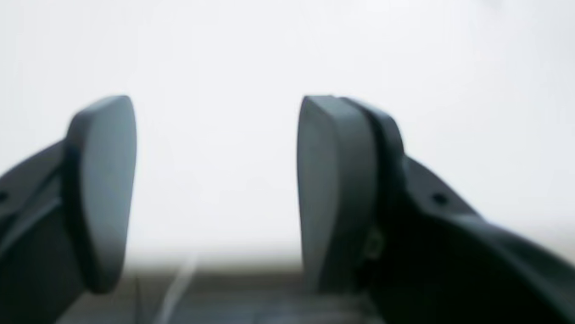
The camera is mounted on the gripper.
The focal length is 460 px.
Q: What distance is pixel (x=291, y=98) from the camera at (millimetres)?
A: Roughly 206 millimetres
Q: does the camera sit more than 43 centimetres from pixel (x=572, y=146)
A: No
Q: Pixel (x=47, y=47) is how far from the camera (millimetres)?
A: Roughly 208 millimetres
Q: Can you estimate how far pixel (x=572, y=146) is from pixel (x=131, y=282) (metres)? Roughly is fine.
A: Roughly 0.19 metres
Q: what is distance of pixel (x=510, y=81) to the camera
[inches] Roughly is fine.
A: Roughly 8 inches
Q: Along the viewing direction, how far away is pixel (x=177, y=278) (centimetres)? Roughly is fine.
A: Roughly 19 centimetres
